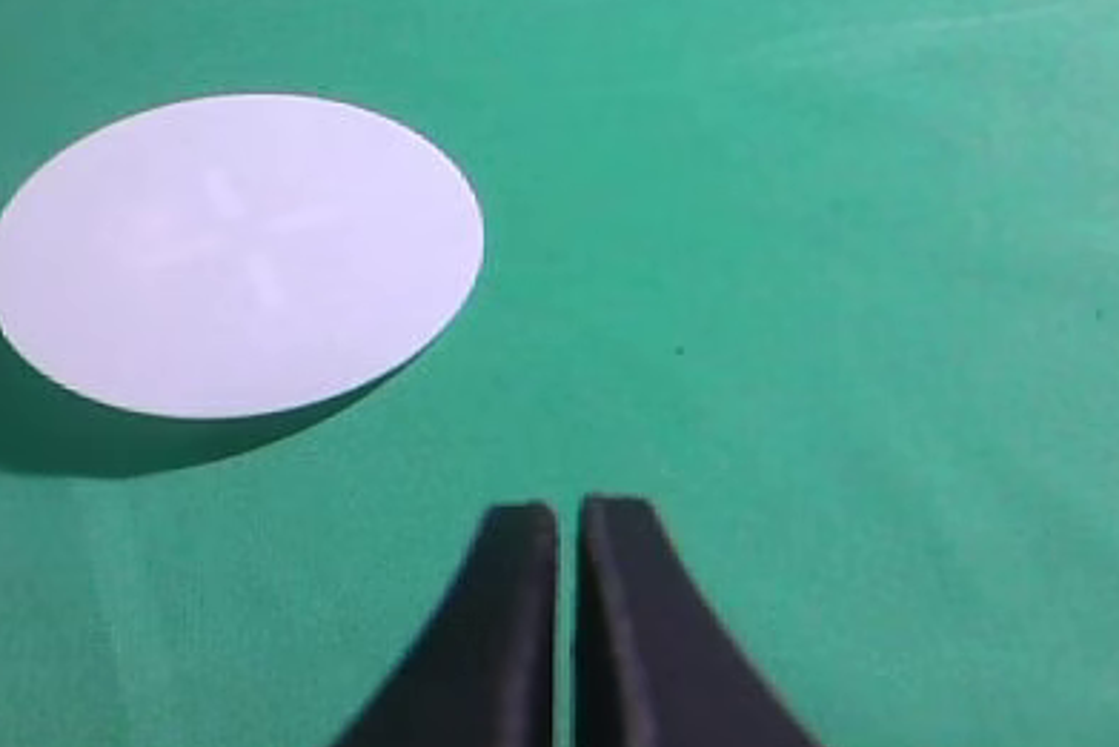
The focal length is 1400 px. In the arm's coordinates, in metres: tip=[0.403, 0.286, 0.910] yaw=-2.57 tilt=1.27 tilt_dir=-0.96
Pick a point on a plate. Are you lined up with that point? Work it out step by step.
Plate: at (236, 253)
Where the gripper would land, going straight down: below the image
Gap right in the image ≈ -0.090 m
Gap up in the image ≈ 0.190 m
Image right, in the arm's axes = (cos(yaw), sin(yaw)) = (cos(-2.57), sin(-2.57)) = (-0.841, -0.541)
Image up, in the arm's axes = (-sin(yaw), cos(yaw)) = (0.541, -0.841)
Move = gap right · image right + gap up · image up = -0.090 · (-0.841, -0.541) + 0.190 · (0.541, -0.841) = (0.178, -0.111) m
New position = tip + move = (0.403, 0.286) + (0.178, -0.111) = (0.581, 0.175) m
Length of the move = √(0.178² + (-0.111)²) = 0.210 m
Lined up (within 0.02 m)? 0.210 ≥ 0.02, so no
